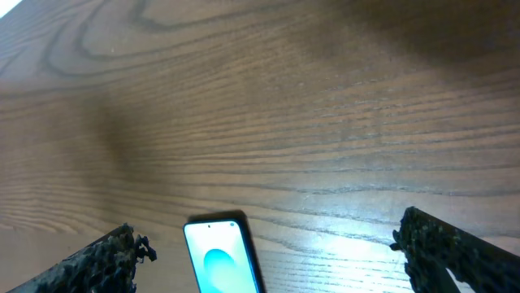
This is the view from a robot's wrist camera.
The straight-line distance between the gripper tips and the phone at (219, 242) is 16.9 centimetres.
